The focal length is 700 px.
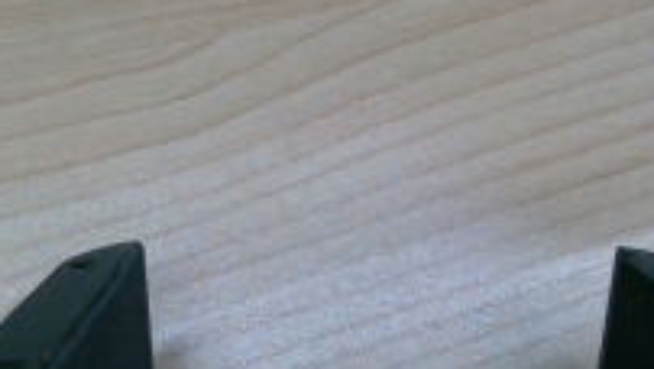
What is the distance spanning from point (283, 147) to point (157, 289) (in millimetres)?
35

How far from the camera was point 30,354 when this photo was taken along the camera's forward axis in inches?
2.45

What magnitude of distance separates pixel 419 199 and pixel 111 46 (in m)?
0.07

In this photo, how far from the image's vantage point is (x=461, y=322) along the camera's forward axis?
0.11 m

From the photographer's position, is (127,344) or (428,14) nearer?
(127,344)

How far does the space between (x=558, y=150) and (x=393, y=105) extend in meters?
0.03

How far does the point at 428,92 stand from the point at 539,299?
4.6cm

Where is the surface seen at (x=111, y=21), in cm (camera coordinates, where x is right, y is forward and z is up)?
(-4.4, 14.4, 3.3)

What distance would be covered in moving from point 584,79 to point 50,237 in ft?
0.34

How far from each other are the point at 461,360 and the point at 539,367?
0.46 inches

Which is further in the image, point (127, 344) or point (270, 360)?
point (270, 360)

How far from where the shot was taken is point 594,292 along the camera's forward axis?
113mm

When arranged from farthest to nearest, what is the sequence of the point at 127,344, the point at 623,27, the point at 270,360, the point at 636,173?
the point at 623,27 > the point at 636,173 > the point at 270,360 > the point at 127,344

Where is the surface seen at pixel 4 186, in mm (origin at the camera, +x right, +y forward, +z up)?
(-56, 121, 0)

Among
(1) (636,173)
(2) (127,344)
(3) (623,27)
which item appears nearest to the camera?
(2) (127,344)

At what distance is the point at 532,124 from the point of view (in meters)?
0.13

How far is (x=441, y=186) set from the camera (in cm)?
12.4

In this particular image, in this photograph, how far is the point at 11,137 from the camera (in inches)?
4.99

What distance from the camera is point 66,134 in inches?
5.02

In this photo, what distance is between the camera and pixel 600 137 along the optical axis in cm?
13.1

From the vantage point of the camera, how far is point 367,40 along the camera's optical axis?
0.14 meters

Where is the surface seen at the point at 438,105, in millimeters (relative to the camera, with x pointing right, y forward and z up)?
(21, 134, 15)
